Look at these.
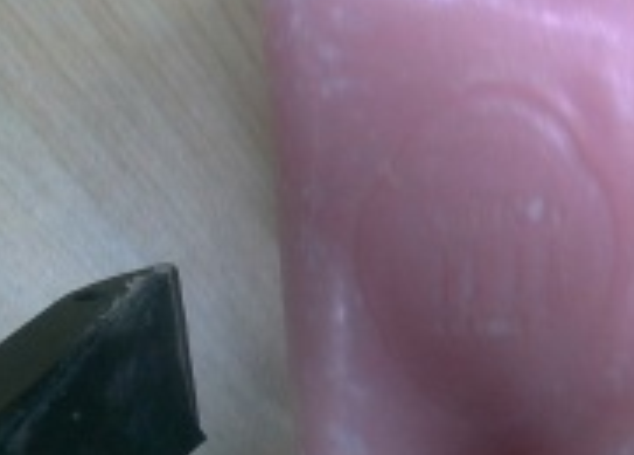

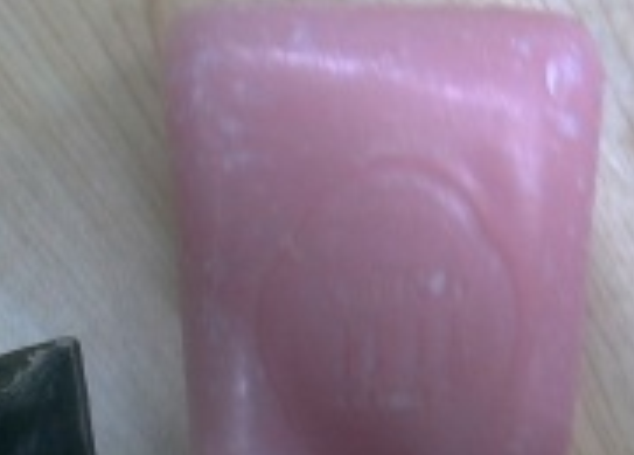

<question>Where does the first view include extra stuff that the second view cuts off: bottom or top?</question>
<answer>Bottom.</answer>
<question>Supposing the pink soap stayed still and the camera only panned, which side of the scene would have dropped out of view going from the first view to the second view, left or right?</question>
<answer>Left.</answer>
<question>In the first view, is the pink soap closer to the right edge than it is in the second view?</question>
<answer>Yes.</answer>
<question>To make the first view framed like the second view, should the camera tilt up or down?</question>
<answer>Up.</answer>
